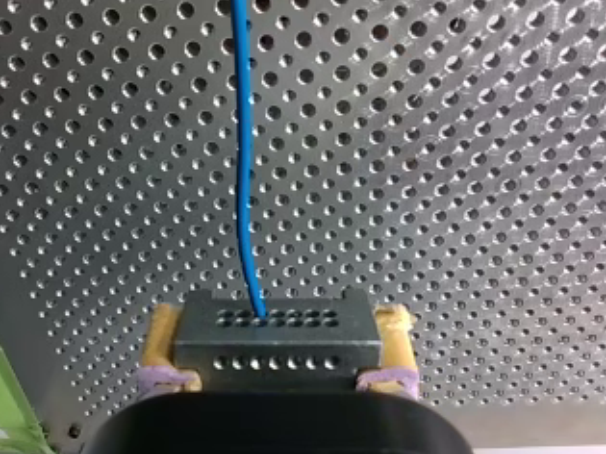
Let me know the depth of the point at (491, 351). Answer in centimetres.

Its depth is about 45.3 cm.

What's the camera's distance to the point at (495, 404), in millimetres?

Looks like 491 mm.

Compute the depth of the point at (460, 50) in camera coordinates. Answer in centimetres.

About 31.8 cm from the camera.

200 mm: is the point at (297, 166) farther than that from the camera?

yes

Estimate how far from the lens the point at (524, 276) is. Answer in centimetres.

The camera is 40.9 cm from the point at (524, 276).

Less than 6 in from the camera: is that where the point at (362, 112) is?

no

